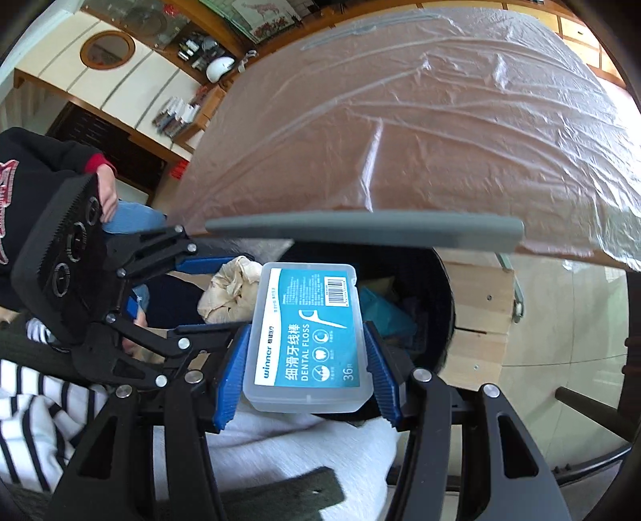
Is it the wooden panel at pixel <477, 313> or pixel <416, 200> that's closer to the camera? Pixel <416, 200>.
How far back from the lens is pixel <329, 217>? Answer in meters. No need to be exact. 0.17 m.
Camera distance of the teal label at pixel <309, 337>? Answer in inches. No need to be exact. 4 in.
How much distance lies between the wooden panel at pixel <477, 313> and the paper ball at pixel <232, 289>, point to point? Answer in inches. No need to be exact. 16 in.
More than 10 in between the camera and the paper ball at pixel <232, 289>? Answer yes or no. No.
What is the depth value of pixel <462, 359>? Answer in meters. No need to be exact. 0.37 m.
